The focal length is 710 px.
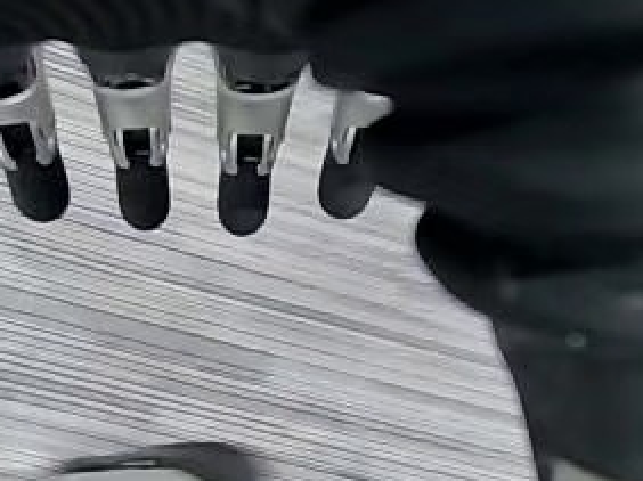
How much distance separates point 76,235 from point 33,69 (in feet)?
1.823

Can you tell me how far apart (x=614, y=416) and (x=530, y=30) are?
3.4 cm

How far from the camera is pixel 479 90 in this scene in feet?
0.196

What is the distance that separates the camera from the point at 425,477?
2.298 ft

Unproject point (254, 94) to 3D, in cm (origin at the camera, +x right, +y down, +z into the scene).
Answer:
(-1.3, -2.7, 13.6)

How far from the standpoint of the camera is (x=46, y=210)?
18.6cm

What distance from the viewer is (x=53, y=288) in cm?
62.0

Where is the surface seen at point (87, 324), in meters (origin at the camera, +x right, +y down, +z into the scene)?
(-0.210, 0.076, 0.621)

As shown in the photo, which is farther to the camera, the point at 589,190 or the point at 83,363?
the point at 83,363

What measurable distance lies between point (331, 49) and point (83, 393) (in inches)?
23.33

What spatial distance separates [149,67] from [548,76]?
3.43 inches

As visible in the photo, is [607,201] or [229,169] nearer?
[607,201]

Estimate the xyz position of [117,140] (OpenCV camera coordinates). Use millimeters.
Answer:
(-49, -24, 170)

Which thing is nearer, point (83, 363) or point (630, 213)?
point (630, 213)

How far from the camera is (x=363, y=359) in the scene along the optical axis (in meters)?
0.713

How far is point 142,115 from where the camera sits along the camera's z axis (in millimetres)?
162

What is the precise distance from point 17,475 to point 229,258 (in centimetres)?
27.8

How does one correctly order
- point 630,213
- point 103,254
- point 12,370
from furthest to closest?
point 103,254, point 12,370, point 630,213

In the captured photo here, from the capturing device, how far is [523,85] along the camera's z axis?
5.7 cm

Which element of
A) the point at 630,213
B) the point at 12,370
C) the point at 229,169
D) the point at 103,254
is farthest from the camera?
the point at 103,254

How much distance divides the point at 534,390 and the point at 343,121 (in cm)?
5.1

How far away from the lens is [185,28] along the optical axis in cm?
8.9

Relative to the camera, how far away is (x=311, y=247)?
729 millimetres
